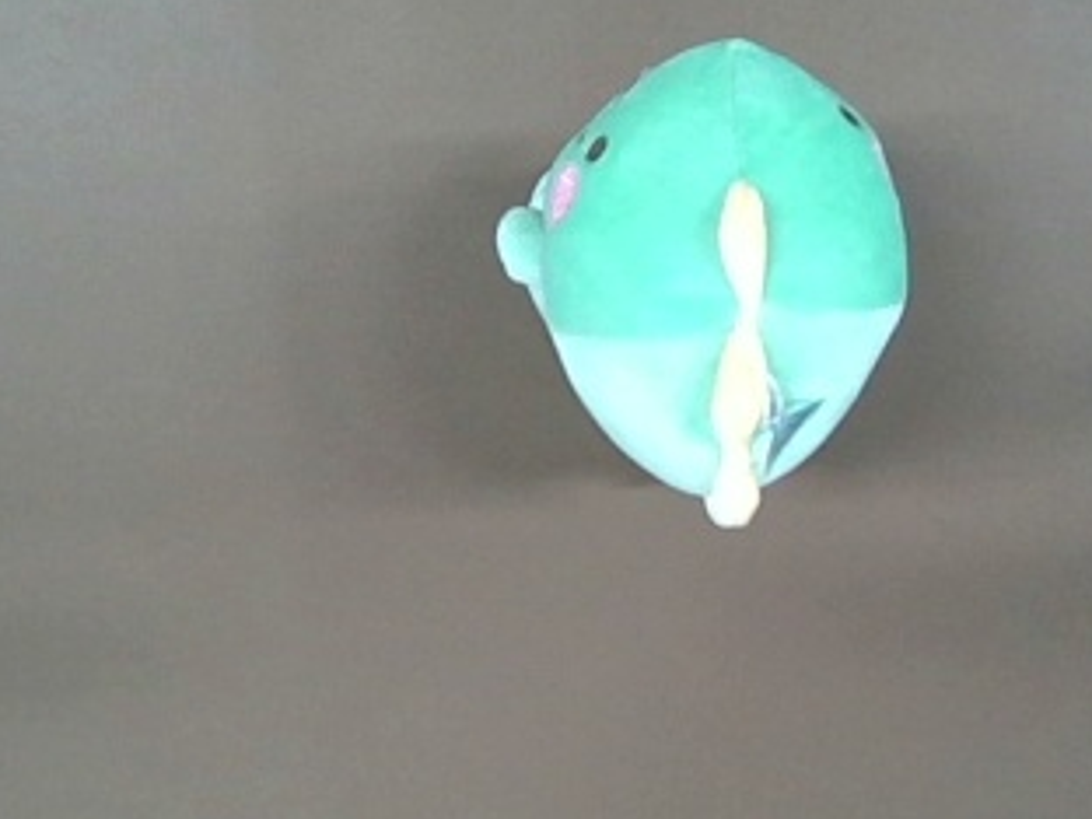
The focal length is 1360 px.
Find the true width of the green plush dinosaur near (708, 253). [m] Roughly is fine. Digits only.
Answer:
0.11
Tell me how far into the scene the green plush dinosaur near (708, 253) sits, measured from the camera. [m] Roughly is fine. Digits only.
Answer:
0.35
